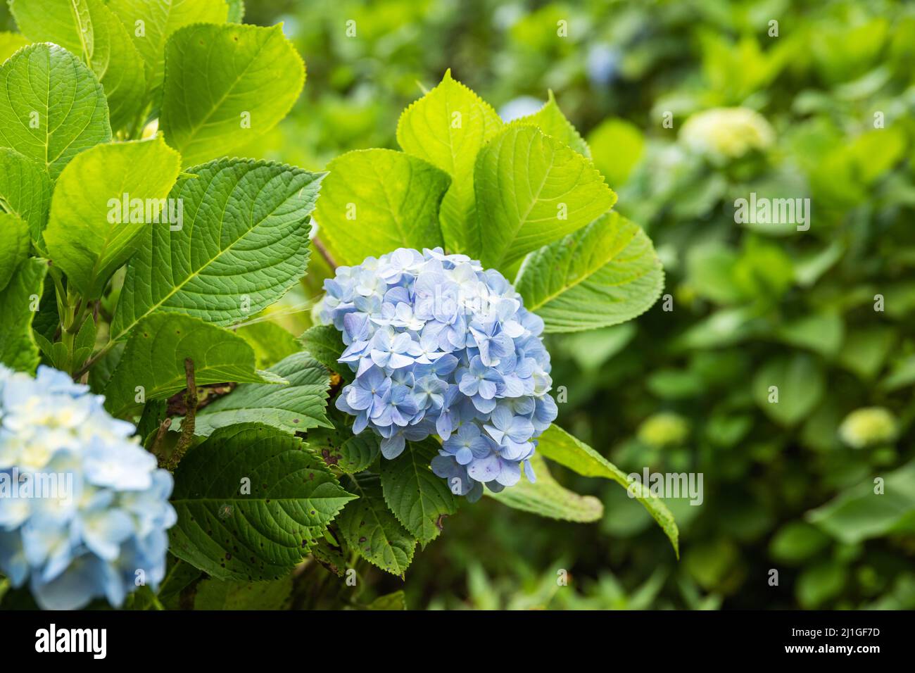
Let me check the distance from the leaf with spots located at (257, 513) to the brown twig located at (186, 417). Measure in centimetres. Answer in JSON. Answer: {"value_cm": 7.3}
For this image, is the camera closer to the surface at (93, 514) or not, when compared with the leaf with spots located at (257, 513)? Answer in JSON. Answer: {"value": true}
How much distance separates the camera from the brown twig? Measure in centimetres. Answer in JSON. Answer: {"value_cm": 73.6}
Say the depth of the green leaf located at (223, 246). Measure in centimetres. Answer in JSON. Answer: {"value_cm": 79.0}
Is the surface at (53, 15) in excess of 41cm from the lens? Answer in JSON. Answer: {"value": true}
